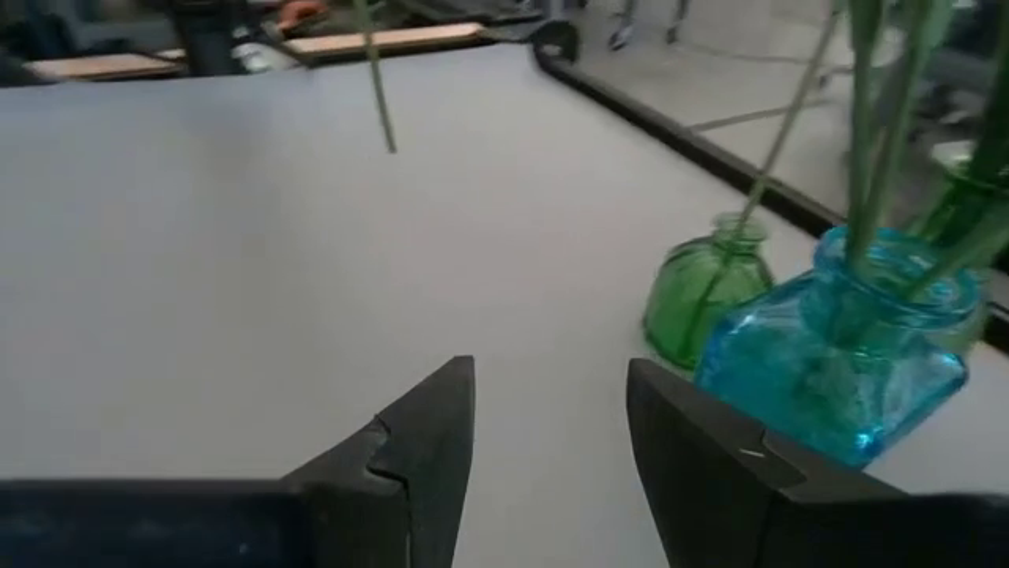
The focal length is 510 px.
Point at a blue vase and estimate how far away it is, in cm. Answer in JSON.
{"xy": [825, 362], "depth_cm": 16.8}
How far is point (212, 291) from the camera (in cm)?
30.6
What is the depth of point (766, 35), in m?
3.857
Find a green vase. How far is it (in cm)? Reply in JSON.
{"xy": [713, 276], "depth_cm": 26.4}
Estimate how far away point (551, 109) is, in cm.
54.5
